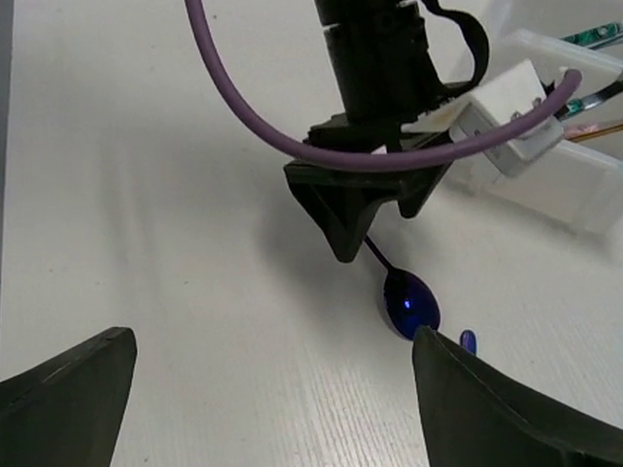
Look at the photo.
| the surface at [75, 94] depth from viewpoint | 526 millimeters |
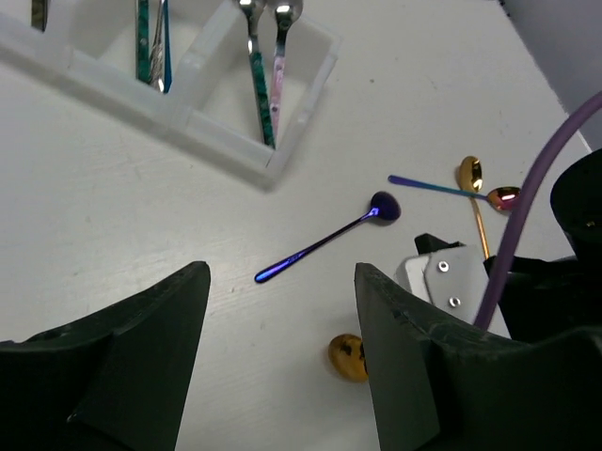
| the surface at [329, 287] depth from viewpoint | 391 millimeters |
